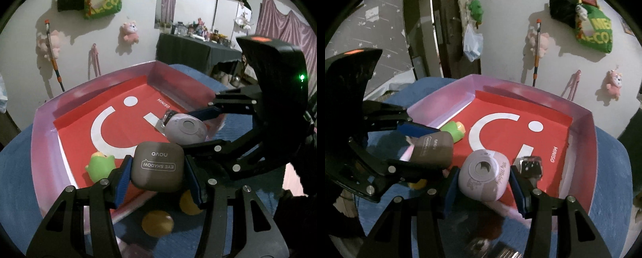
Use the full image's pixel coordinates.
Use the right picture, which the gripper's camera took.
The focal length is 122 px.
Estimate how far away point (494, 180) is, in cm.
9.7
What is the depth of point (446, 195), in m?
0.07
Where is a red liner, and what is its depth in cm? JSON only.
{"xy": [543, 139], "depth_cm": 21.7}
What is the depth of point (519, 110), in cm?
27.6
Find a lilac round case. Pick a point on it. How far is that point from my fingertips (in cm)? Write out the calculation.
Where the fingertips would meet: at (485, 171), depth ≈ 12.9 cm
Lilac round case: at (484, 174), depth ≈ 10.2 cm
Forward = object depth − fingertip depth = 10.2 − 12.9 = -2.7 cm
Right of the fingertips ≈ -0.1 cm
Down from the fingertips ≈ -0.4 cm
Straight-line distance = √(forward² + right² + down²) = √((-2.7)² + (-0.1)² + (-0.4)²) = 2.7 cm
